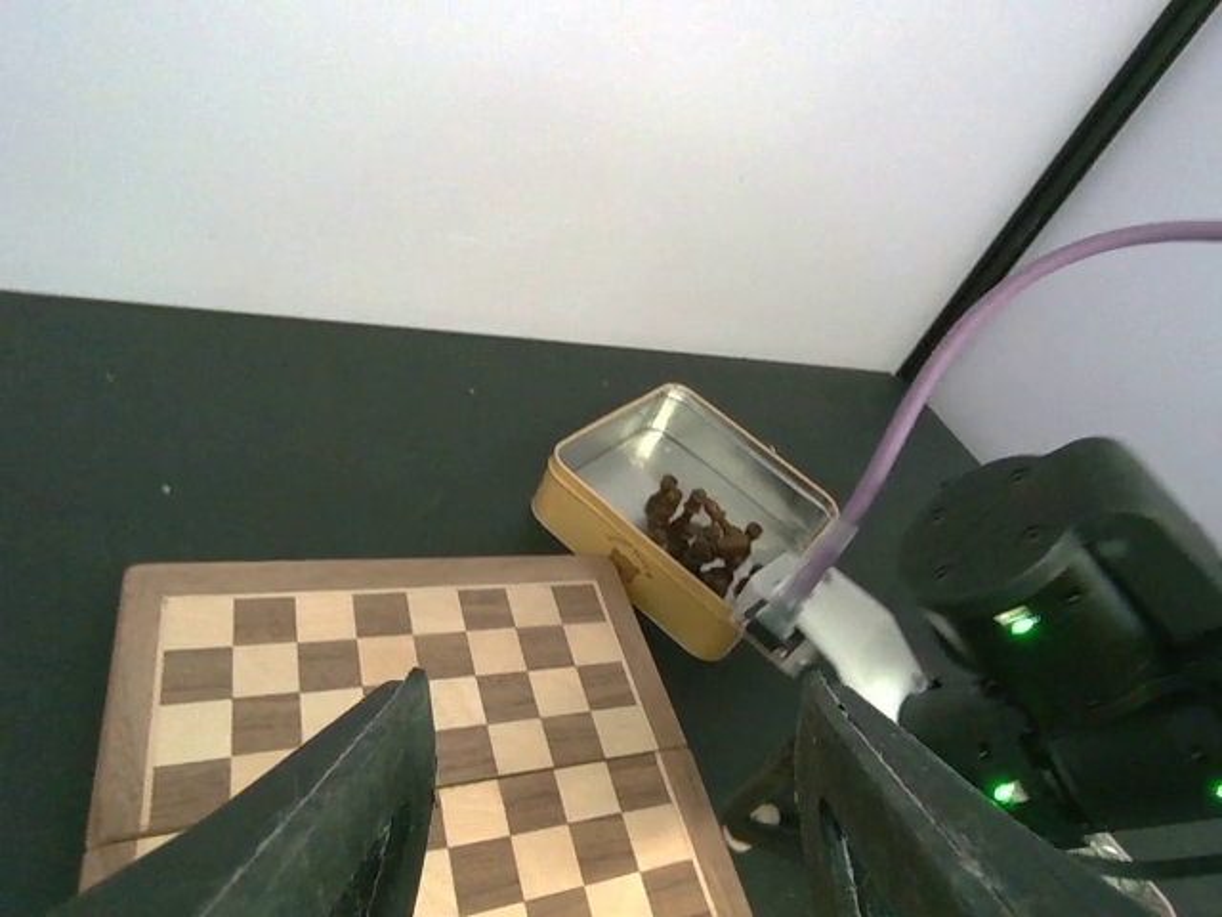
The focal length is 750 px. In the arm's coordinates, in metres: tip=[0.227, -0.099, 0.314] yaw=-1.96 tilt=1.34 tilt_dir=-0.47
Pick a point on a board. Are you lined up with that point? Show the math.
Board: pixel (575, 810)
Going straight down, the gripper lands: below the picture
Error right in the picture ≈ 0.081 m
Error up in the picture ≈ 0.128 m
Picture right, in the arm's axes = (cos(yaw), sin(yaw)) = (cos(-1.96), sin(-1.96)) = (-0.379, -0.925)
Picture up, in the arm's axes = (-sin(yaw), cos(yaw)) = (0.925, -0.379)
Move = error right × picture right + error up × picture up = 0.081 × (-0.379, -0.925) + 0.128 × (0.925, -0.379) = (0.088, -0.123) m
Goal = tip + move = (0.227, -0.099) + (0.088, -0.123) = (0.315, -0.222) m
Length of the move = √(0.088² + (-0.123)²) = 0.151 m
Lined up (within 0.02 m)? 0.151 ≥ 0.02, so no
